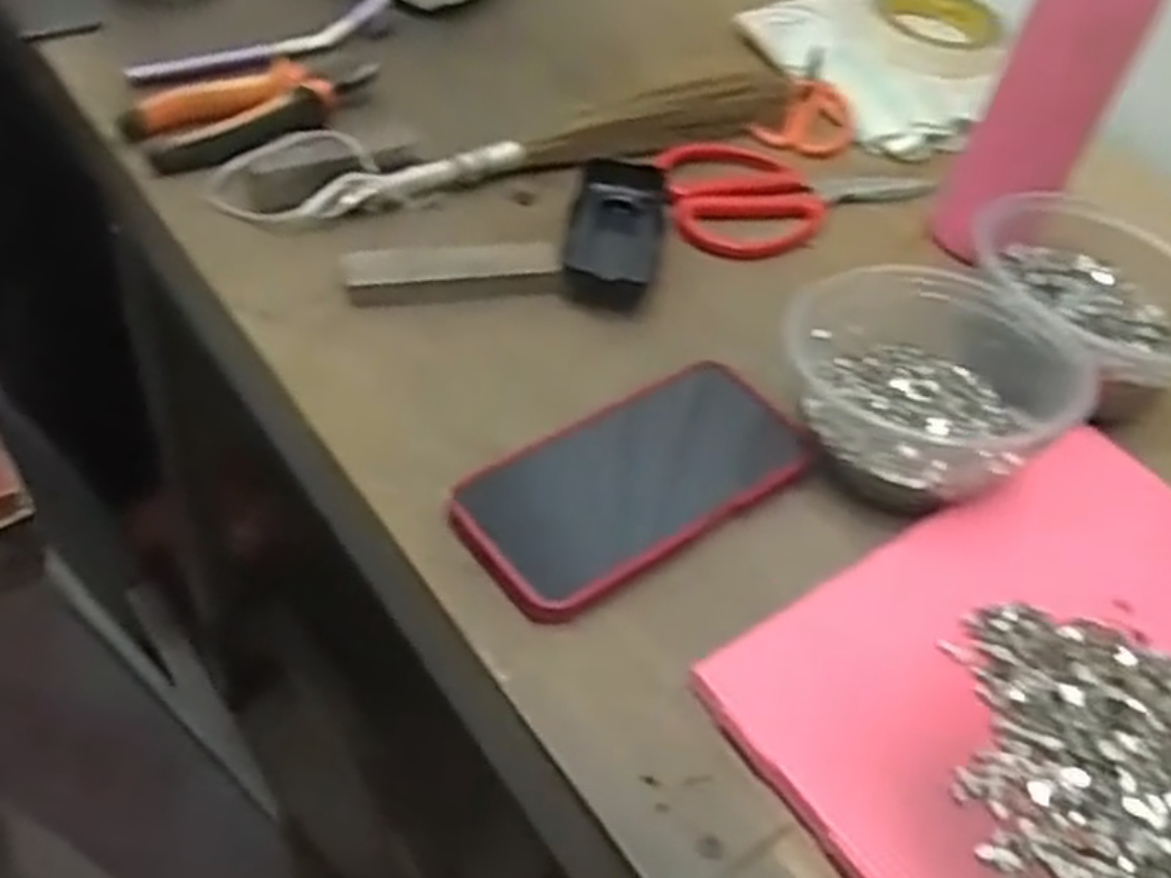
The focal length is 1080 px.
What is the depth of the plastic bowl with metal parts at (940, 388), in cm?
52.5
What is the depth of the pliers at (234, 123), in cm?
64.0
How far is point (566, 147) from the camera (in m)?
0.643
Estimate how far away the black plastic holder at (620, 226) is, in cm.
60.7
